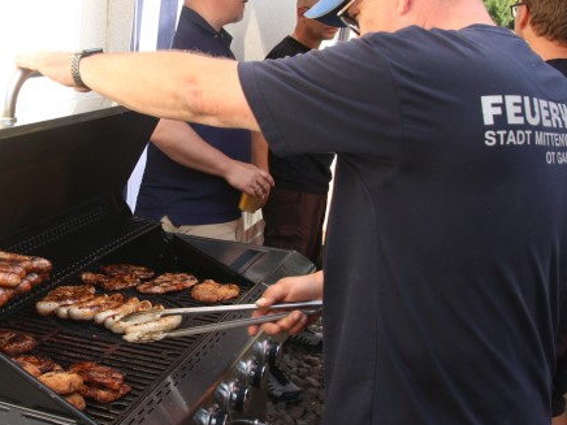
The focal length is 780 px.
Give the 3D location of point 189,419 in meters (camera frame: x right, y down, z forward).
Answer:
(-0.23, 0.51, 1.94)

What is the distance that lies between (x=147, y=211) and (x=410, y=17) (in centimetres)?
206

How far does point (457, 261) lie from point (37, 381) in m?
0.94

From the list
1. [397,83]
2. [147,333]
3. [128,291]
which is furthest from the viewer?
[128,291]

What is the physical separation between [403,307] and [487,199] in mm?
268

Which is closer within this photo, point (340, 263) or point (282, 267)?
point (340, 263)

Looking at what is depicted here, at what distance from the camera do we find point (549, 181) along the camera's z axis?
167 cm

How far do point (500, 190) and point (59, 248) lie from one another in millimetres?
1524

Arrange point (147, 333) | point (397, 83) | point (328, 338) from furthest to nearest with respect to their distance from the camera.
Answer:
1. point (147, 333)
2. point (328, 338)
3. point (397, 83)

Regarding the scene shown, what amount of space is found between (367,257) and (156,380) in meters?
0.71

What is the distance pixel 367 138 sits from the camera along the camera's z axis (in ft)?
5.00

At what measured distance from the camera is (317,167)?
181 inches

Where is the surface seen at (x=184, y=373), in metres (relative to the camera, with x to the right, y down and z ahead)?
(-0.27, 0.43, 2.12)

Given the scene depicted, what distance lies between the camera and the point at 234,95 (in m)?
1.56

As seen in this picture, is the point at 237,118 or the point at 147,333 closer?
the point at 237,118

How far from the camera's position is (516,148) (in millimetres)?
1580

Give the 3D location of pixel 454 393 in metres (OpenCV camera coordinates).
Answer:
(0.34, 0.37, 1.69)

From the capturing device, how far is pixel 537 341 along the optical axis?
70.1 inches

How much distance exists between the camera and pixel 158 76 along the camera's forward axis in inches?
63.6

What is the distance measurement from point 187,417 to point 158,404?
8 cm

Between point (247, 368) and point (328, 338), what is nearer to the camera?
point (328, 338)

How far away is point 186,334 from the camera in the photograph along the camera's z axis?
2.29m

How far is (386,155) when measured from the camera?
154 cm
